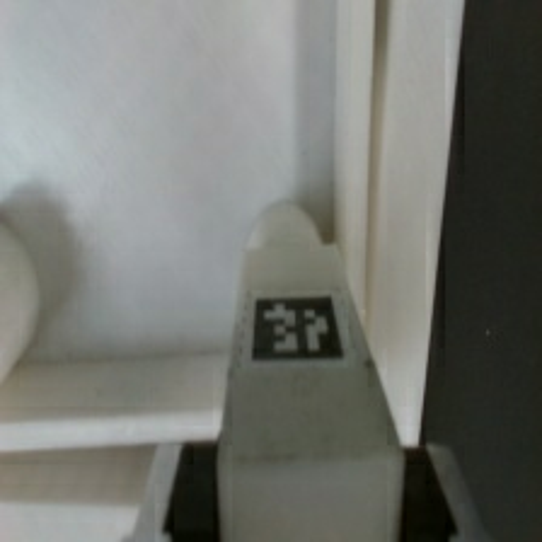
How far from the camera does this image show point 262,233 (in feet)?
0.48

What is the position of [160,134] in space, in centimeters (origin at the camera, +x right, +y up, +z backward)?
(-4.3, 2.8, -14.6)

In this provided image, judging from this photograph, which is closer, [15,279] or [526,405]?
[15,279]

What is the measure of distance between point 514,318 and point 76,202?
0.599 feet

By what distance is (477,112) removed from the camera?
5.81 inches

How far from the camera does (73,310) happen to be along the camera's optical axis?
0.520ft

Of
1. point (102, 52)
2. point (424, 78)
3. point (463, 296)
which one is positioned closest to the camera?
point (424, 78)

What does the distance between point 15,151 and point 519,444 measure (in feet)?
0.74

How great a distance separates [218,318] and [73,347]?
0.06 meters

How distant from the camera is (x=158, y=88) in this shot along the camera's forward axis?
0.468ft

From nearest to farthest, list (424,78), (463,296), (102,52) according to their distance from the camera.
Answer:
(424,78) < (102,52) < (463,296)

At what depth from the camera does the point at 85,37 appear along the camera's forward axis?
13.9cm

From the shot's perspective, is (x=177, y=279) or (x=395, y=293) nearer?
(x=395, y=293)

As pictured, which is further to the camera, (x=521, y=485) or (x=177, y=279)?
(x=521, y=485)

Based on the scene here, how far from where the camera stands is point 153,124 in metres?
0.14

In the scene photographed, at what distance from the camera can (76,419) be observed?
0.14 metres

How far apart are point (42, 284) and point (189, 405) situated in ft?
0.23

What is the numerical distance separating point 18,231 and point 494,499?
220 mm

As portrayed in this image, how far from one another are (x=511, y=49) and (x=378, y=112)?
0.06m

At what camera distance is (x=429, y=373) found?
0.17 m

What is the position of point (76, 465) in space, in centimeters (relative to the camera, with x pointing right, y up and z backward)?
(-8.0, -4.5, -15.4)

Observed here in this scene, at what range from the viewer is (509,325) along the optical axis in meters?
0.17

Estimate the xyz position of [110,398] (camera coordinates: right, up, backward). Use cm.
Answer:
(-6.4, -2.9, -14.8)
